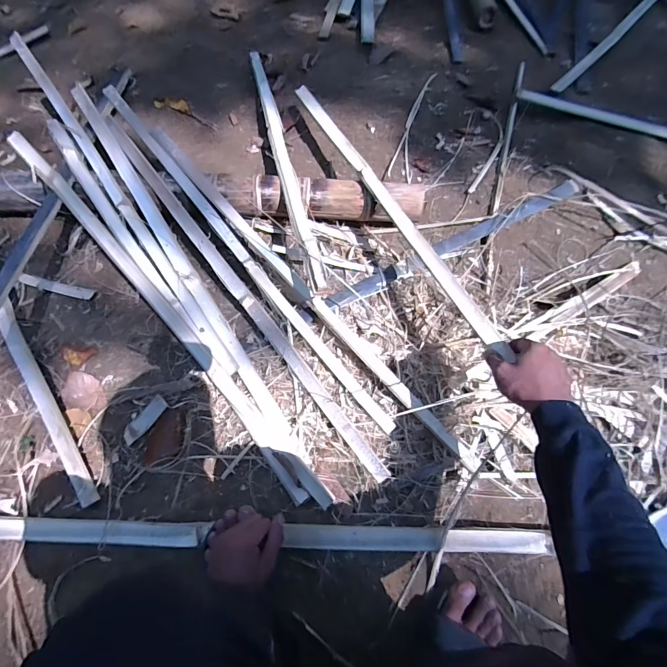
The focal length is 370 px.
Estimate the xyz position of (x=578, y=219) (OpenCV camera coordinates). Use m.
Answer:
(0.541, -0.248, 0.841)

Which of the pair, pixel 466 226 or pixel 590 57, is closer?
pixel 466 226

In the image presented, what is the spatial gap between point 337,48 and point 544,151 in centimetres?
65.4

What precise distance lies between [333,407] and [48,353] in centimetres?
56.5

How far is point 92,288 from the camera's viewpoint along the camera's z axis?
756 millimetres

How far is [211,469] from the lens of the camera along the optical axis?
0.620 metres

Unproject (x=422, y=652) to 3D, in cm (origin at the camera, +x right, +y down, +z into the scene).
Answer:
(12.7, 45.5, 50.1)

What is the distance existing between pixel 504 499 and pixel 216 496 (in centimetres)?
47.8

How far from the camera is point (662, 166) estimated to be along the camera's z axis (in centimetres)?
93.0

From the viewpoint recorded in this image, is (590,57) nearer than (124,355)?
No

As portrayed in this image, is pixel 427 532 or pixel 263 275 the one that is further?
pixel 263 275

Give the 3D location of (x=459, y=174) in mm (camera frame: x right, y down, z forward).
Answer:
(302, -379, 919)

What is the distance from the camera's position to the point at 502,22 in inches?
46.55

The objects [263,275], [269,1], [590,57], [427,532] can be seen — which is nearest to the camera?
[427,532]

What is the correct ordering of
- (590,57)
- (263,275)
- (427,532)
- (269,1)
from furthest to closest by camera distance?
(269,1) > (590,57) > (263,275) > (427,532)

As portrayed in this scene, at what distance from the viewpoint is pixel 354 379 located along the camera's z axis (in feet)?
2.157

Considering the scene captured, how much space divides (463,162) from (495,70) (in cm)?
39.9

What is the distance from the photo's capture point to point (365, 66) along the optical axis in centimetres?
106.4

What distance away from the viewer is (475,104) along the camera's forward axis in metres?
1.030

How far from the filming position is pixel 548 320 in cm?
67.5

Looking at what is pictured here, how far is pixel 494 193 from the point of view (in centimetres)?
87.4

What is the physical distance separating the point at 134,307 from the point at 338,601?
2.139 ft

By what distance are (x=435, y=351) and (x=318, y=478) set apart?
0.311 metres
